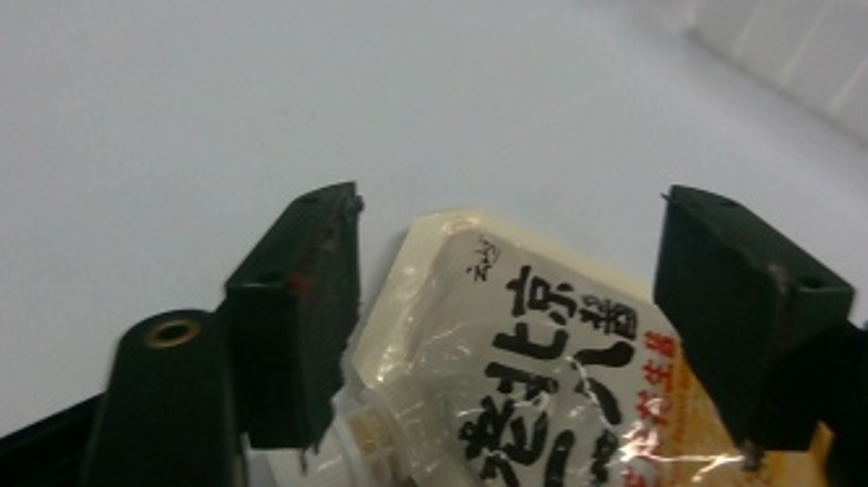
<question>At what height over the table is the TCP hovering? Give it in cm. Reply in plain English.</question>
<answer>The tips are 5.6 cm up.</answer>
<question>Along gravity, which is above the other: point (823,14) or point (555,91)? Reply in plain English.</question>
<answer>Point (823,14) is higher.</answer>
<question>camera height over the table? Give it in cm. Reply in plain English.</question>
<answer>It's 14.6 cm up.</answer>
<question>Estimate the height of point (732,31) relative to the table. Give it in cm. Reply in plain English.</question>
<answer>It's 1.6 cm up.</answer>
